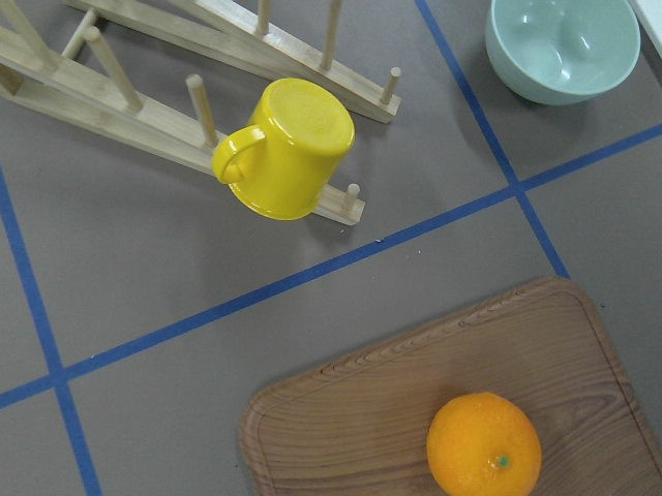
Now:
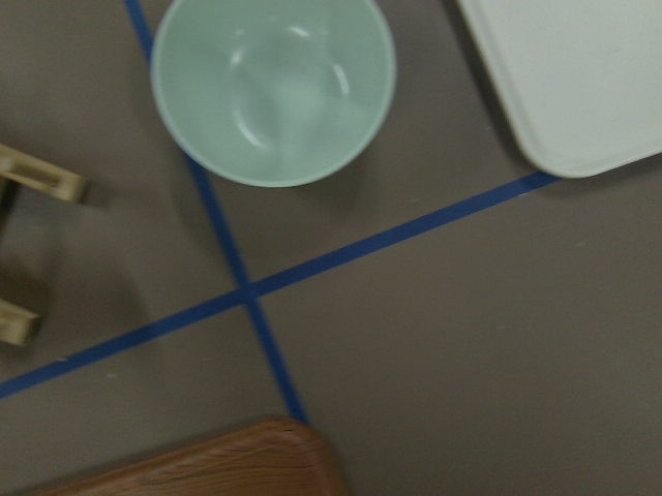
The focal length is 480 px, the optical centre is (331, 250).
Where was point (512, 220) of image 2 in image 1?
[629, 160]
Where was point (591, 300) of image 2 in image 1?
out of view
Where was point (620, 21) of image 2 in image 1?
out of view
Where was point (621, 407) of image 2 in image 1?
out of view
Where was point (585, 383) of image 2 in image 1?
out of view
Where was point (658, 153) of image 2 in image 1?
out of view
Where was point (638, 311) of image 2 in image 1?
out of view
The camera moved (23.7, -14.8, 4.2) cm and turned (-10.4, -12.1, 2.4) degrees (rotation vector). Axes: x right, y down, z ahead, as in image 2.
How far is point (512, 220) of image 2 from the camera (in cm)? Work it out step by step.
In image 1: (629, 160)
Lens distortion: small
Corrected for the turn = (629, 160) rotated by (10.4, 12.1, -2.4) degrees = (813, 20)
Disparity in x = 813 - 512 = 301 px
Pixels from centre = 813 - 331 = 482 px
Depth = (focal length * move right - pixels from centre * move ahead) / disparity = (480 * 23.7 - 482 * 4.2) / 301 = (11376 - 2024.4) / 301 = 9351.6 / 301 = 31.1 cm
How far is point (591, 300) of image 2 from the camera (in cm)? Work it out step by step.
In image 1: out of view, so can't triangulate
Depth ~ 30.4 cm
